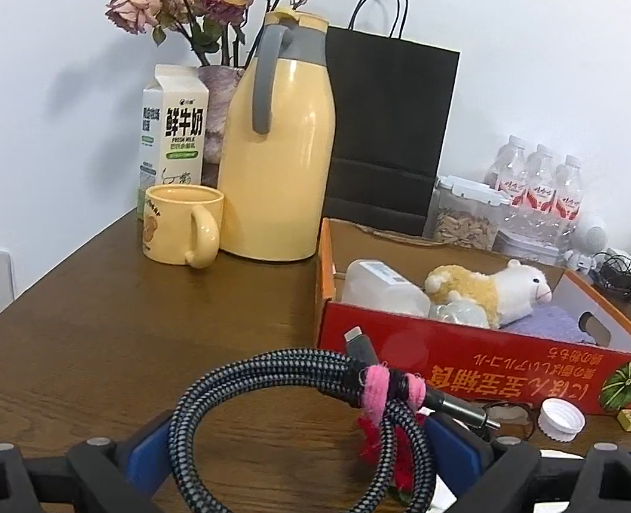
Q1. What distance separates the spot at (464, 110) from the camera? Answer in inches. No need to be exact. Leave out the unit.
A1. 29

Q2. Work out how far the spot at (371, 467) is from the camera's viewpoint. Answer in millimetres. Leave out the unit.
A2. 247

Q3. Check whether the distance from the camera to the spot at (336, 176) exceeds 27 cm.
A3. yes

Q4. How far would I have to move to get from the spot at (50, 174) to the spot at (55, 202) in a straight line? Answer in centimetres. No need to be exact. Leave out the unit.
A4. 6

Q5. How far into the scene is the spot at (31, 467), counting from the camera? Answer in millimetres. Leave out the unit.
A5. 76

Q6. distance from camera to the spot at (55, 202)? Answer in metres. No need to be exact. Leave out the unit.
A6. 0.77

